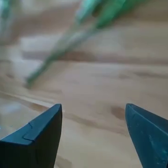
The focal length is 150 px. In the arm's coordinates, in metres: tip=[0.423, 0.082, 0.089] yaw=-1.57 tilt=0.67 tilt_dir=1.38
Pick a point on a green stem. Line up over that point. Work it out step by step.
Green stem: pixel (70, 42)
Where the gripper would land: (140, 85)
Gap right in the image ≈ -0.111 m
Gap up in the image ≈ 0.051 m
Image right, in the arm's axes = (cos(yaw), sin(yaw)) = (cos(-1.57), sin(-1.57)) = (0.001, -1.000)
Image up, in the arm's axes = (-sin(yaw), cos(yaw)) = (1.000, 0.001)
Move = gap right · image right + gap up · image up = -0.111 · (0.001, -1.000) + 0.051 · (1.000, 0.001) = (0.051, 0.111) m
New position = tip + move = (0.423, 0.082) + (0.051, 0.111) = (0.474, 0.193) m
Distance to move = √(0.051² + 0.111²) = 0.122 m
Lined up before moving (within 0.02 m)? 0.122 ≥ 0.02, so no
